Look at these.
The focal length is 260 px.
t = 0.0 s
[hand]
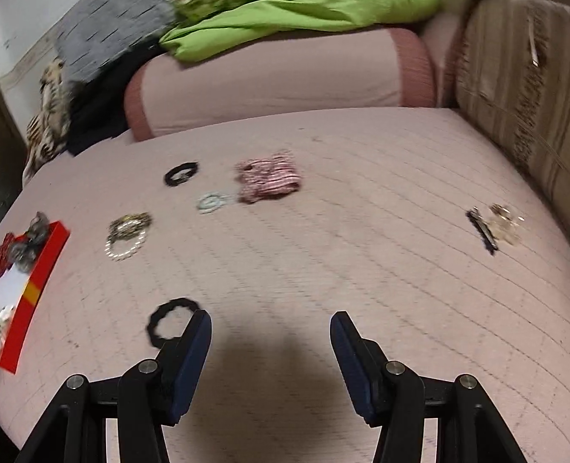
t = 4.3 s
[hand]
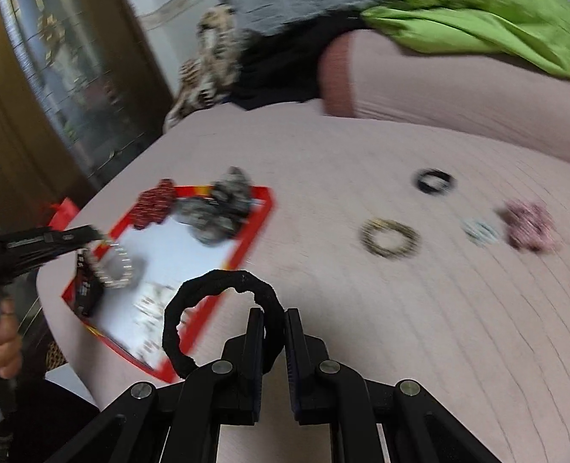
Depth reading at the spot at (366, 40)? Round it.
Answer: about 48 centimeters
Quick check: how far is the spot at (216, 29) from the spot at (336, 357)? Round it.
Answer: about 95 centimeters
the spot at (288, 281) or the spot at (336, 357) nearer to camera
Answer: the spot at (336, 357)
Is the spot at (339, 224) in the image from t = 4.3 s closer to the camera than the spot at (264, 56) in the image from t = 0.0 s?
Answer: yes
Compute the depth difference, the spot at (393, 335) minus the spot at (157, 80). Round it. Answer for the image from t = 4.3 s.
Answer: about -81 centimeters
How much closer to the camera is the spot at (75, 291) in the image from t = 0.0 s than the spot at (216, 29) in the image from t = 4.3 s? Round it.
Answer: 41 centimeters
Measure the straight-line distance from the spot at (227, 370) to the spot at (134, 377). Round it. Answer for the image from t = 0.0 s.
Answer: about 13 centimeters
